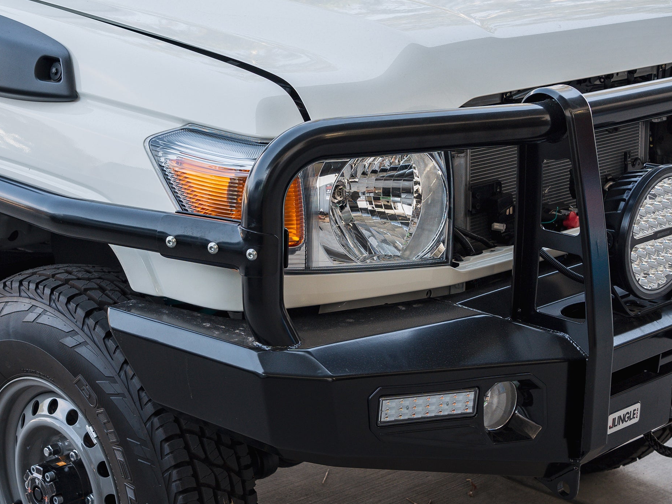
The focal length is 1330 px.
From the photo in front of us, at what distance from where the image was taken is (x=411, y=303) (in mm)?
2641

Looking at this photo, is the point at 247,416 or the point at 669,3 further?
the point at 669,3

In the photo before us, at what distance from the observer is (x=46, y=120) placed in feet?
8.92

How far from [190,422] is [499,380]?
602 millimetres

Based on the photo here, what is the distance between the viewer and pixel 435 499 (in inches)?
156

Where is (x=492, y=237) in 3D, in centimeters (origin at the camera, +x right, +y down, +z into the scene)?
(33, -3, 284)

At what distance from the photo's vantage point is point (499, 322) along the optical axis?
8.41 ft

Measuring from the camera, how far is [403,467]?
251 centimetres

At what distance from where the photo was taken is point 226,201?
2.45 meters

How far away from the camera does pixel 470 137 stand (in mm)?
2446

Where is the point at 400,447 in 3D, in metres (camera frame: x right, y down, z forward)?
(0.12, 0.36, 2.45)

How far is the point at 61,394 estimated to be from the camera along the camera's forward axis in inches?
109

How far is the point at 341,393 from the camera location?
92.5 inches

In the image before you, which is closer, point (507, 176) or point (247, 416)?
point (247, 416)

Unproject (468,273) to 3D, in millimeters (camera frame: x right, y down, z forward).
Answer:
(266, 45, 2709)

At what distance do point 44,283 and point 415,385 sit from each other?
869 millimetres

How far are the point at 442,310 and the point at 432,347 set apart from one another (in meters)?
0.16

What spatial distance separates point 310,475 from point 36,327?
1.62 metres

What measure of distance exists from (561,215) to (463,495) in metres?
1.35

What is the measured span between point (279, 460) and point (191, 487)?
10.4 inches
